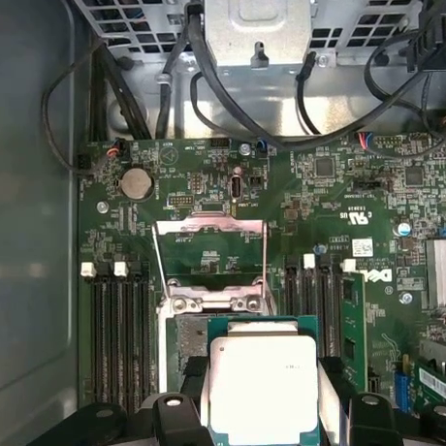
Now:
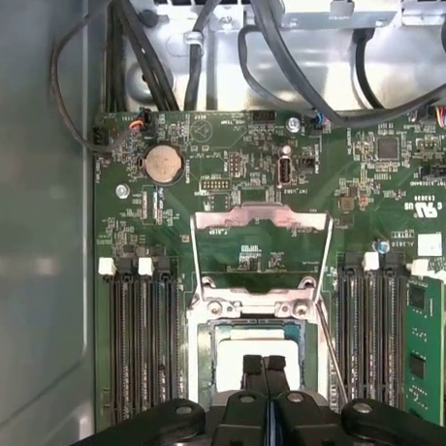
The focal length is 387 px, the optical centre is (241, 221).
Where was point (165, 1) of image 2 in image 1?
[138, 50]
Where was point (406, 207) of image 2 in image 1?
[341, 216]
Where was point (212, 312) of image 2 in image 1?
[178, 308]
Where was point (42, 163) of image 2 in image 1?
[33, 183]
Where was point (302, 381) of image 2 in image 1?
hidden
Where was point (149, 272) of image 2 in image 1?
[124, 274]
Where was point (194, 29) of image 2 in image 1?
[163, 72]
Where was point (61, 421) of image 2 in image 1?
[47, 401]
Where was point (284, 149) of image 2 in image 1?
[235, 170]
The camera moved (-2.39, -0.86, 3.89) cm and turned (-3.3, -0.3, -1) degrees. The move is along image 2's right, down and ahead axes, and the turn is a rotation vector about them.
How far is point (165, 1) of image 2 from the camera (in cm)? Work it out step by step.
In image 1: (138, 50)
Lens distortion: small
With the camera's turn undone = (138, 50) rotated by (3.3, 0.3, 1) degrees = (141, 21)
Disparity in x = 141 − 165 = -24 px
Pixels from centre = 141 − 241 = -100 px
Depth = (focal length × move right − pixels from centre × move ahead) ÷ disparity = (387 × (-2.39) − (-100) × 3.89) ÷ (-24) = (-924.93 − (-389)) ÷ (-24) = -535.93 ÷ (-24) = 22.3 cm
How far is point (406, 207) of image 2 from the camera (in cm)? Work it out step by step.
In image 1: (341, 216)
Lens distortion: small
With the camera's turn undone = (341, 216) rotated by (3.3, 0.3, 1) degrees = (344, 195)
Disparity in x = 344 − 406 = -62 px
Pixels from centre = 344 − 241 = 103 px
Depth = (focal length × move right − pixels from centre × move ahead) ÷ disparity = (387 × (-2.39) − 103 × 3.89) ÷ (-62) = (-924.93 − 400.67) ÷ (-62) = -1325.6 ÷ (-62) = 21.4 cm
